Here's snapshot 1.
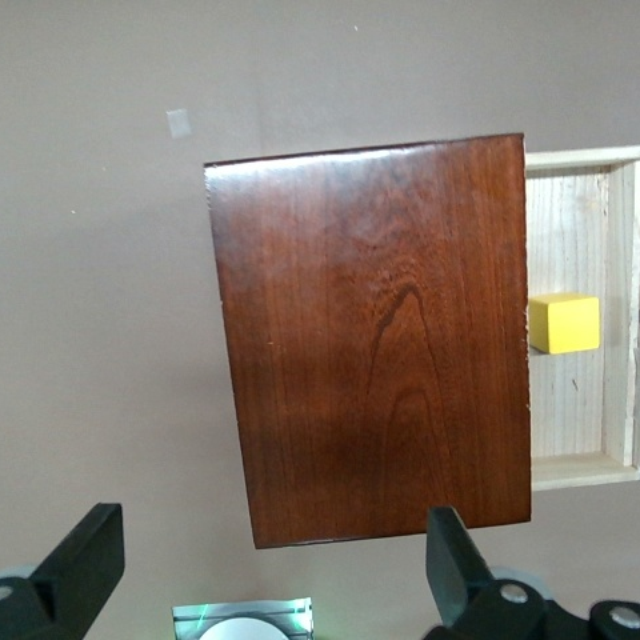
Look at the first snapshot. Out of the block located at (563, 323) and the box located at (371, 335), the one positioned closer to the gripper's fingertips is the box.
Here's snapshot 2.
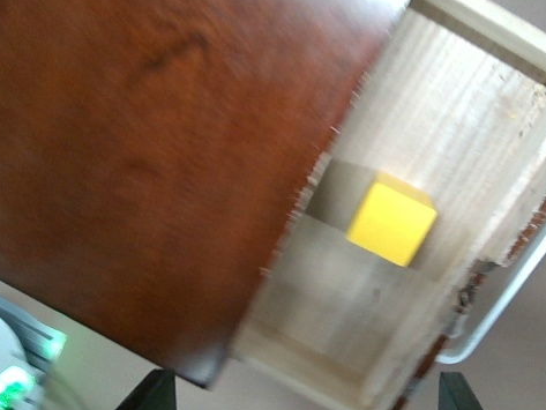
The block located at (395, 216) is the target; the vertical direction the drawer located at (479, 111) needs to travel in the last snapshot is down.
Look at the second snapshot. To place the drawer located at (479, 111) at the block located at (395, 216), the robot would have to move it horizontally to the left in the image.
